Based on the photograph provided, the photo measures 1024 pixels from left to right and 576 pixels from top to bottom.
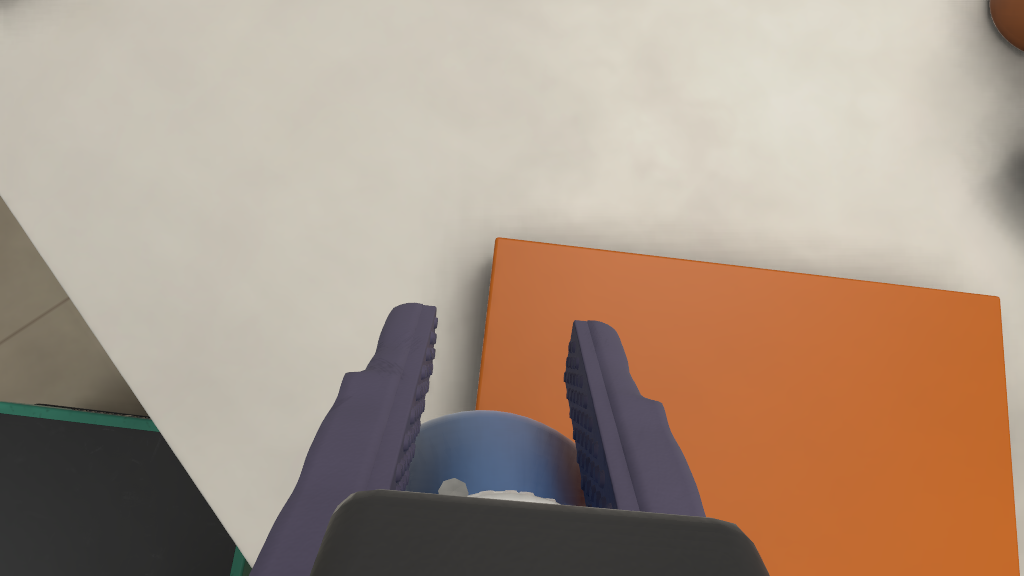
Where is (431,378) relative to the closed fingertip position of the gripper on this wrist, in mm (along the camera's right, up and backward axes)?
(-42, -37, -203)

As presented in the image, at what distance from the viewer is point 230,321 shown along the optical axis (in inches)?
14.64

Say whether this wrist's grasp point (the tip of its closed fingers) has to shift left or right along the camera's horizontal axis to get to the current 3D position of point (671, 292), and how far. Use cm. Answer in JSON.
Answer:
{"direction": "right", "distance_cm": 8.8}

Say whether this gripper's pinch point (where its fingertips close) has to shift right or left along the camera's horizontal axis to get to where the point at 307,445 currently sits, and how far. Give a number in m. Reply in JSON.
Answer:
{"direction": "left", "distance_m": 0.108}

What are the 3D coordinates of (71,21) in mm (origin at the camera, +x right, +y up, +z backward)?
(-271, 164, -409)

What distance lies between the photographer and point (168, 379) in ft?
1.190

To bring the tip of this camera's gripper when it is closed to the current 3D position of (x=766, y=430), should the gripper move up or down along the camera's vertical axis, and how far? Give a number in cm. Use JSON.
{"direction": "down", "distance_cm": 5.9}

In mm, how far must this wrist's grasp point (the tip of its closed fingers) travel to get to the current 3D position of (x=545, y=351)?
177

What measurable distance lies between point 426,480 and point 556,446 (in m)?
0.034

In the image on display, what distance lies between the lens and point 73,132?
1.287ft

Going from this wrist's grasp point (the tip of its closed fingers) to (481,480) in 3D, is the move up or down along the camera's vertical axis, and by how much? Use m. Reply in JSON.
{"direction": "down", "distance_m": 0.020}

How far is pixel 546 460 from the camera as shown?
0.135 meters

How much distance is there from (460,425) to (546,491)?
0.111 ft

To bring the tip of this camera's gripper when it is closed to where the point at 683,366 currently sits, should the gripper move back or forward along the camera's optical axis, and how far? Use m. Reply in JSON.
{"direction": "forward", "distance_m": 0.177}

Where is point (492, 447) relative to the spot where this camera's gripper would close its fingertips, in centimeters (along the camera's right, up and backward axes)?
(-0.1, -1.8, 3.4)

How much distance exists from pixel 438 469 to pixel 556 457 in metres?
0.027

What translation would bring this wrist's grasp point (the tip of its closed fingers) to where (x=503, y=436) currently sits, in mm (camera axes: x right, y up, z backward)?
(1, -18, 27)

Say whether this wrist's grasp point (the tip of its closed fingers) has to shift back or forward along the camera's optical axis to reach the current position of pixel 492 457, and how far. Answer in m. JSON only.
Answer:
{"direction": "back", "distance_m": 0.040}

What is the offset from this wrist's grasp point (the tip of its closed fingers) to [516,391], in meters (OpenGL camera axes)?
(0.005, -0.039, -0.169)

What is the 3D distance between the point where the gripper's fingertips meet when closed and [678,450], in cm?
6.3
